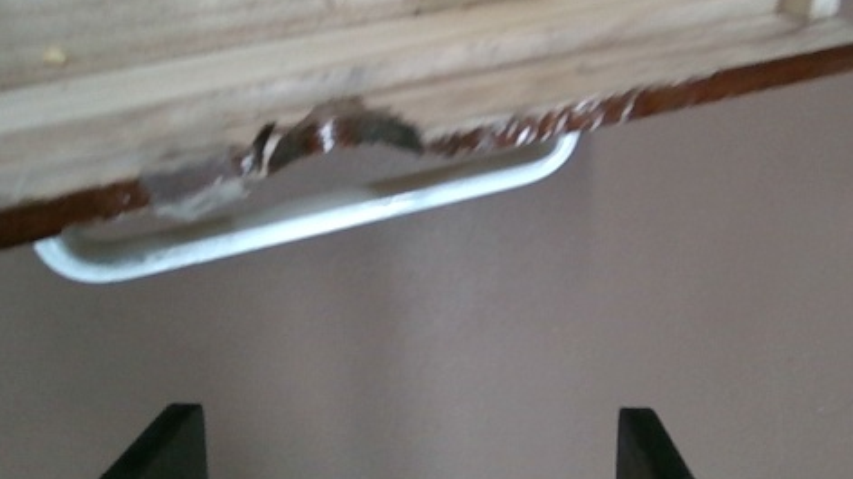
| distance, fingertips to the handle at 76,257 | 106 millimetres |
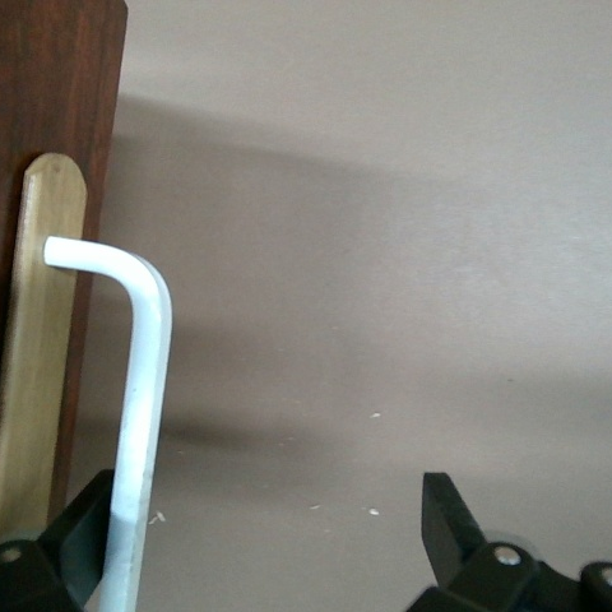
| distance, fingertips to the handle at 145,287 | 85 millimetres |
